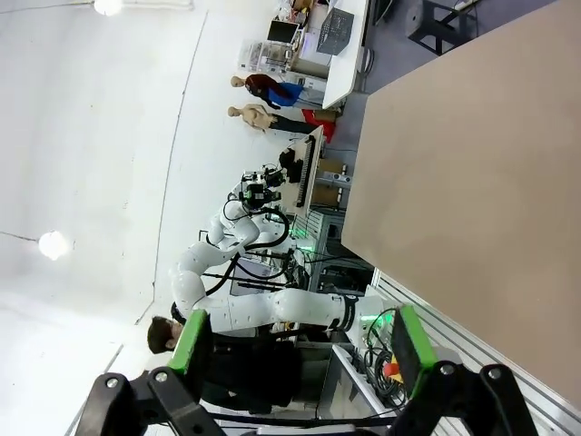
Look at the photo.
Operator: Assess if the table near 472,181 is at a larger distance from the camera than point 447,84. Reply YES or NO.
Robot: NO
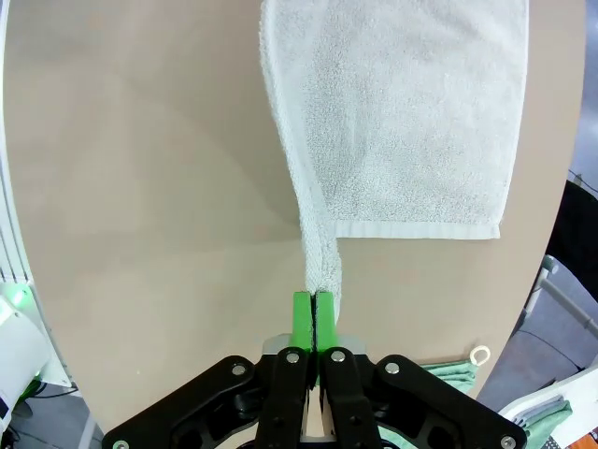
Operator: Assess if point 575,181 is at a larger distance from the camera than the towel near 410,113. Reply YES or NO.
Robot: YES
